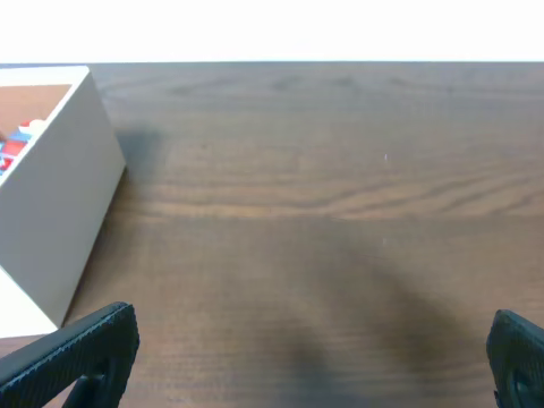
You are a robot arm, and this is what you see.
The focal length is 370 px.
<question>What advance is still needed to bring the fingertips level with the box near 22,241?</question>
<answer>around 10.8 centimeters</answer>
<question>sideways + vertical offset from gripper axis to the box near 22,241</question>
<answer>16.4 centimeters to the left and 3.6 centimeters down</answer>
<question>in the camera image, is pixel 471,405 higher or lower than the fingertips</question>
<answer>lower</answer>
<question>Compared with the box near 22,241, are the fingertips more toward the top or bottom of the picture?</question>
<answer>bottom</answer>
